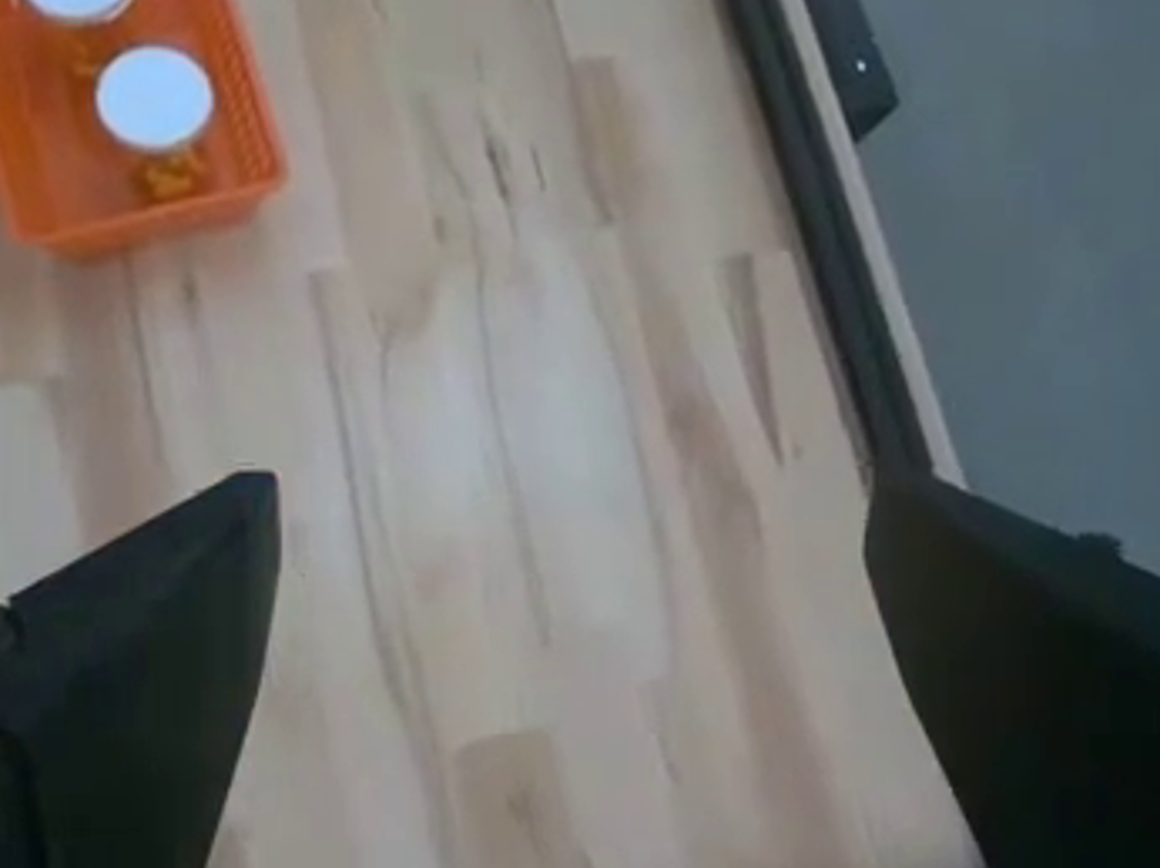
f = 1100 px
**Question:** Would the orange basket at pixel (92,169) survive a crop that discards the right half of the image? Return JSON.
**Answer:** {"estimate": "yes"}

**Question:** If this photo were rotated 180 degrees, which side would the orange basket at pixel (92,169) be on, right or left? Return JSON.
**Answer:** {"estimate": "right"}

